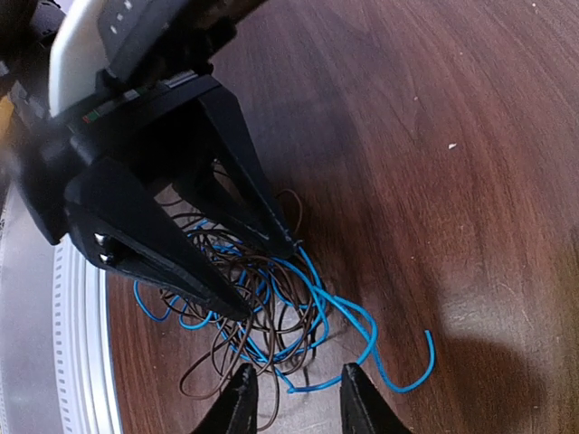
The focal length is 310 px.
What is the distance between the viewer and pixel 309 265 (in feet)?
0.516

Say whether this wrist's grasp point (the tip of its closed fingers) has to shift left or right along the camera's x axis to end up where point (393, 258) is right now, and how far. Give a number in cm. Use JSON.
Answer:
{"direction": "right", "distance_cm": 4.8}

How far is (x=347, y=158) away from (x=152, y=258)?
0.120 m

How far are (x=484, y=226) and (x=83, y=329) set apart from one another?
335 mm

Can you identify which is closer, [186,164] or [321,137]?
[186,164]

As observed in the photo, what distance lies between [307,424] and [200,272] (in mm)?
106

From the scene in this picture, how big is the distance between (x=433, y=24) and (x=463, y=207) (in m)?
0.137

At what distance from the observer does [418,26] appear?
17.9 centimetres

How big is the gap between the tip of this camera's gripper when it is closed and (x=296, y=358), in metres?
0.064

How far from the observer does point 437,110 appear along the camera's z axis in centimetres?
15.8

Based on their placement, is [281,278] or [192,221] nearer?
[281,278]

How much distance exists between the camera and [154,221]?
9.2 cm

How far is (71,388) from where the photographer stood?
226mm

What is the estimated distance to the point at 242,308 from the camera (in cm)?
11.1

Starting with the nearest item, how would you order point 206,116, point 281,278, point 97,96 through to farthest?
point 97,96
point 206,116
point 281,278

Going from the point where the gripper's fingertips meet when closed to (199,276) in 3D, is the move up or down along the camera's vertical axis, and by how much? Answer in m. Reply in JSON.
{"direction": "up", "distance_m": 0.034}

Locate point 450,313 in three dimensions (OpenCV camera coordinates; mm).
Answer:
(74, 46, 127)

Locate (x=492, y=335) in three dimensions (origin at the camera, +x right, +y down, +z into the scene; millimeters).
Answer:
(93, 56, 115)

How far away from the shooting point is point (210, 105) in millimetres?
117

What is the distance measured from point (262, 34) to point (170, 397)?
0.304 m

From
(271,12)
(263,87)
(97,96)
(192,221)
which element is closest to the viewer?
(97,96)

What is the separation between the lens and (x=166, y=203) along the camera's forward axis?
221mm

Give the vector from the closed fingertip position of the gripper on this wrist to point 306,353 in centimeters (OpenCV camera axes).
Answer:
(0.5, 1.8, 5.8)

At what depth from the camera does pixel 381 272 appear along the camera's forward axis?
0.147 meters

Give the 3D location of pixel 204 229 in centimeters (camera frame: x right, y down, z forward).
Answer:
(-5.3, 0.8, 17.9)

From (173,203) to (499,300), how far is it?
0.216 metres

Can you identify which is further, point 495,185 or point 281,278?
point 281,278
